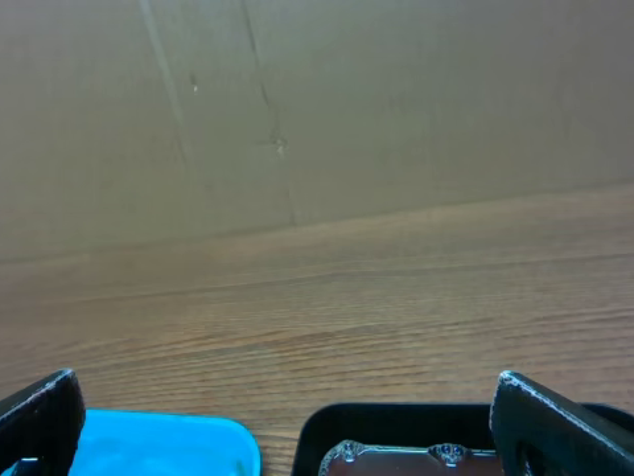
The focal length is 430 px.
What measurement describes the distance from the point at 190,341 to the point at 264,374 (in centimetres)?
10.9

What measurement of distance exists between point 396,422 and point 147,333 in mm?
317

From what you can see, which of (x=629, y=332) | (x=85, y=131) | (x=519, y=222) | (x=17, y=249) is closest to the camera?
(x=629, y=332)

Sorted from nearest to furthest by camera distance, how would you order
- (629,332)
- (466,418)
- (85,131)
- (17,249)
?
(466,418), (629,332), (85,131), (17,249)

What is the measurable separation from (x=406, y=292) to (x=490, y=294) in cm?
7.9

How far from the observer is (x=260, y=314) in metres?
0.468

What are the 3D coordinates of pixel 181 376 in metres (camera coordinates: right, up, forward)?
(-0.129, -0.131, 0.398)

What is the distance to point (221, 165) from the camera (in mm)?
646

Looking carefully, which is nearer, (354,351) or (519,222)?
(354,351)

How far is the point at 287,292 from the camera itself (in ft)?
1.628

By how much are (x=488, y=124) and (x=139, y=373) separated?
20.02 inches

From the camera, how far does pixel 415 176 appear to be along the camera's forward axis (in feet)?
1.999

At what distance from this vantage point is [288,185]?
0.644 metres

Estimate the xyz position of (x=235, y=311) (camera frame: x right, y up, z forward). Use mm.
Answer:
(-92, -83, 480)

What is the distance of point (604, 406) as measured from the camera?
24.4 centimetres

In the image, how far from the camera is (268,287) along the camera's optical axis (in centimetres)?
51.4

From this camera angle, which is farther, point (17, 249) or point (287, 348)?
point (17, 249)

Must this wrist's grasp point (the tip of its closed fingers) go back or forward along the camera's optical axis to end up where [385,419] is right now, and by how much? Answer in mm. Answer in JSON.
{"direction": "forward", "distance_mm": 179}

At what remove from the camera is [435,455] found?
0.888 ft

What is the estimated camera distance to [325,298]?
470mm

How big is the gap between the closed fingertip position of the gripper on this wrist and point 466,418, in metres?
0.208

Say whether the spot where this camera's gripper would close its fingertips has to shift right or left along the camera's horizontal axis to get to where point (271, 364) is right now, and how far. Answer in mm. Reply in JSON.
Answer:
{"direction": "left", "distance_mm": 35}

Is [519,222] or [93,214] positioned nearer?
[519,222]

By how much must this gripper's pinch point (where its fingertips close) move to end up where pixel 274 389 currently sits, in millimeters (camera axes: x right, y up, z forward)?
(-29, -93, 265)

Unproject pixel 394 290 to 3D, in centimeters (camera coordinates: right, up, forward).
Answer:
(8.0, -5.5, 45.8)

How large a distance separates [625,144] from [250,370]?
52.7cm

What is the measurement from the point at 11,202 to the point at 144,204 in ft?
0.906
